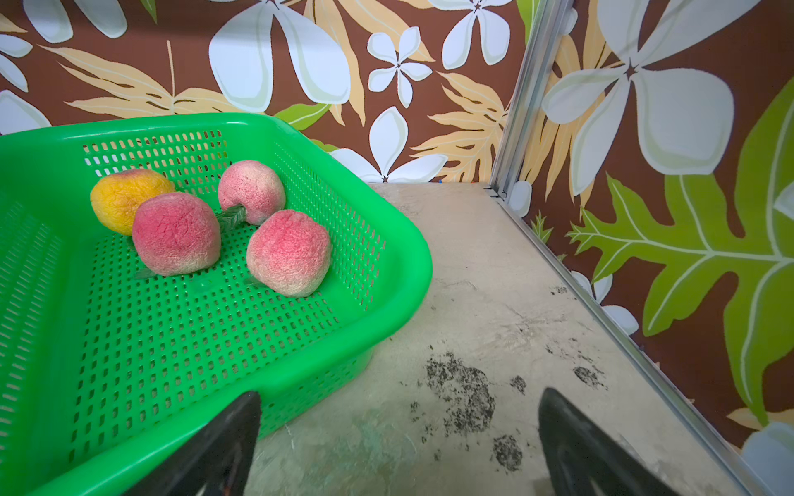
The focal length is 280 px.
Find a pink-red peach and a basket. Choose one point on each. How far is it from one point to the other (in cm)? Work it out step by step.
Pink-red peach: at (249, 187), depth ≈ 30.4 cm
Basket: at (128, 357), depth ≈ 20.3 cm
Offset in the image plane ≈ 14.1 cm
Depth offset = 30.4 − 20.3 = 10.1 cm
Distance = √(offset in the image plane² + depth offset²) = √(14.1² + 10.1²) = 17.3 cm
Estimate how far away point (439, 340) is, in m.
0.24
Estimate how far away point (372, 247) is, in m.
0.21
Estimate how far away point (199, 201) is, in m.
0.26
